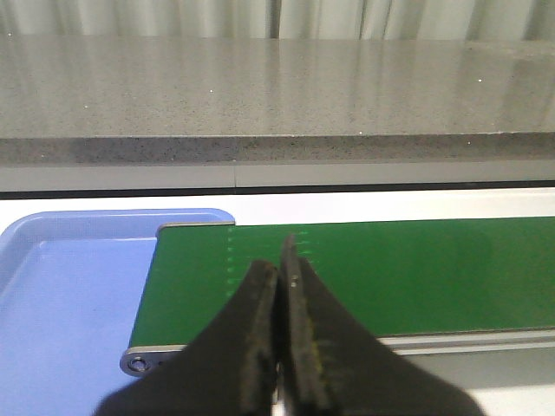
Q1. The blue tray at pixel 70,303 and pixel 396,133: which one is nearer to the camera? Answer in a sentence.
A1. The blue tray at pixel 70,303 sits closer.

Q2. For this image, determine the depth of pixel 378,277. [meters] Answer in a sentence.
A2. That's 0.380 meters.

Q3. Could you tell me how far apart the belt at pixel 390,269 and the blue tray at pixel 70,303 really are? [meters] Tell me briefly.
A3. Around 0.316 meters, point to point.

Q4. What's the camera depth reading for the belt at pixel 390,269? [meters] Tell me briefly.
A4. Estimated at 0.389 meters.

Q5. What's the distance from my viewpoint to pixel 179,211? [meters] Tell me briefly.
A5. Roughly 0.529 meters from the viewpoint.

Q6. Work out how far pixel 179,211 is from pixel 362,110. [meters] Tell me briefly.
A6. About 0.328 meters, straight-line.

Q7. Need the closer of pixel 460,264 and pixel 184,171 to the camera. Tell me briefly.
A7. Closer: pixel 460,264

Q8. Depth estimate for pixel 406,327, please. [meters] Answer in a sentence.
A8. That's 0.333 meters.

